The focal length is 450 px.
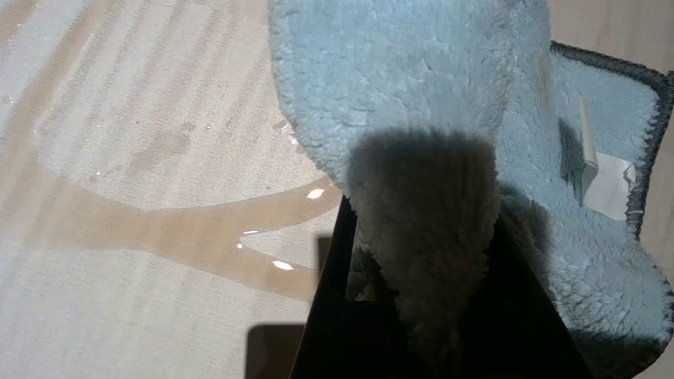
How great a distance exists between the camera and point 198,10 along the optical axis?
153mm

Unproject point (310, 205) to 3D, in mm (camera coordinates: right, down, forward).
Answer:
(-8, 5, 148)

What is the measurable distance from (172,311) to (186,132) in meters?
0.057

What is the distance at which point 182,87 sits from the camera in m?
0.152

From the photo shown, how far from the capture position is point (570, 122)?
12.8 cm

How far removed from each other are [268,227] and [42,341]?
0.252 ft

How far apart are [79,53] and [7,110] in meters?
0.028

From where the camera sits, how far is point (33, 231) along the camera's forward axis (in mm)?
151

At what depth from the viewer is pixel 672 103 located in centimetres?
14.1

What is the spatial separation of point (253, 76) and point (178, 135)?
3.0cm

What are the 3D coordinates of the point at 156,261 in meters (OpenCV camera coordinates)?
(-0.056, 0.023, 0.148)

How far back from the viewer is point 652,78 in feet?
0.454

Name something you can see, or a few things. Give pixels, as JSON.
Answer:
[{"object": "light blue fluffy cloth", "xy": [406, 52]}]

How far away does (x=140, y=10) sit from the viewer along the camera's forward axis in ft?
0.506

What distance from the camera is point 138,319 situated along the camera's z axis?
0.148m
